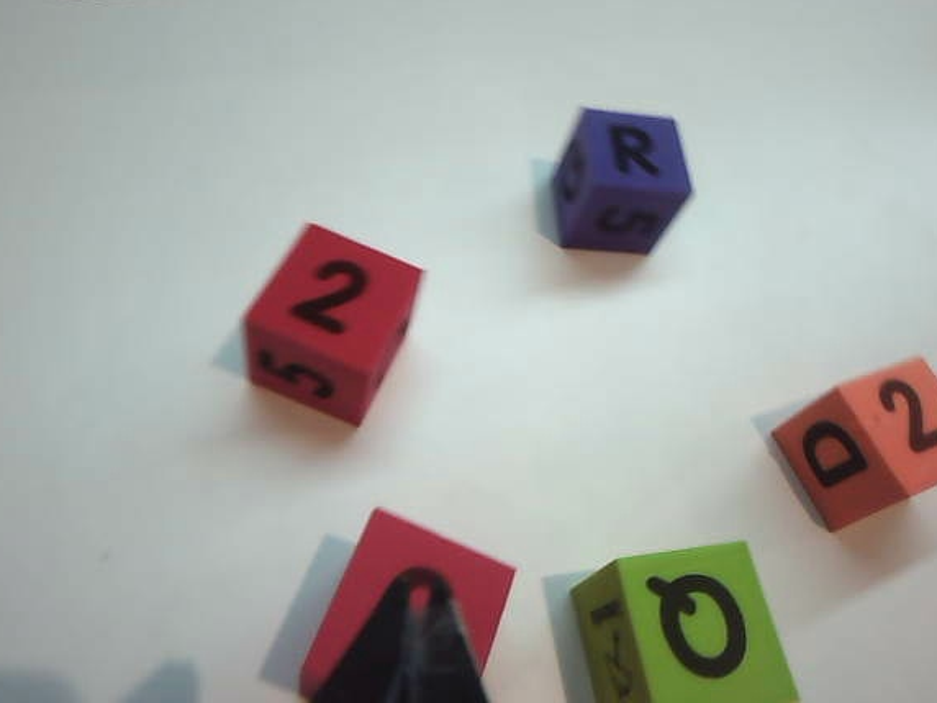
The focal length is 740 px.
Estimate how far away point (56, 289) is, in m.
0.309
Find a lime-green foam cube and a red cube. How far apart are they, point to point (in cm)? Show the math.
Lime-green foam cube: at (677, 625), depth ≈ 24.1 cm
Red cube: at (328, 322), depth ≈ 27.1 cm
Gap across the image ≈ 15.4 cm
Depth gap = 27.1 - 24.1 = 3.0 cm
Total distance = sqrt(gap across the image^2 + depth gap^2) = sqrt(15.4^2 + 3.0^2) = 15.7 cm
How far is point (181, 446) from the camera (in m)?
0.287
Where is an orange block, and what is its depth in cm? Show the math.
Pixel: (888, 433)
Edge pixels: (852, 381), (906, 497)
Size in the image = sqrt((906 - 852)^2 + (497 - 381)^2) = 128 px
Physical size ≈ 4.9 cm
Distance from the camera = focal length * physical size / size in the image = 740 * 4.9 / 128 = 28.3 cm
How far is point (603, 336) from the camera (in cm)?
35.6
